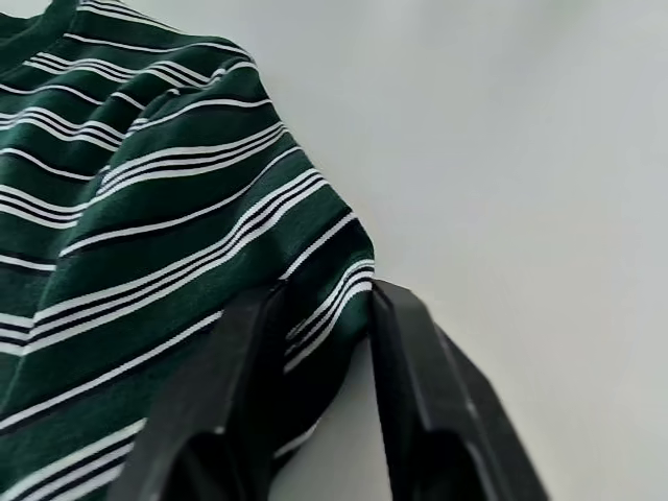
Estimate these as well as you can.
Input: In the actual world, pixel (320, 208) is how far from pixel (132, 142)?
A. 7.0 centimeters B. 3.2 centimeters C. 4.7 centimeters D. 10.4 centimeters
Output: A
Input: Can you tell how far pixel (132, 142) is from the camera?
A. 17.9 centimeters B. 10.9 centimeters
Output: B
Input: Distance from camera: which is greater, pixel (320, 208) or pixel (96, 427)?
A. pixel (320, 208) B. pixel (96, 427)
Output: A
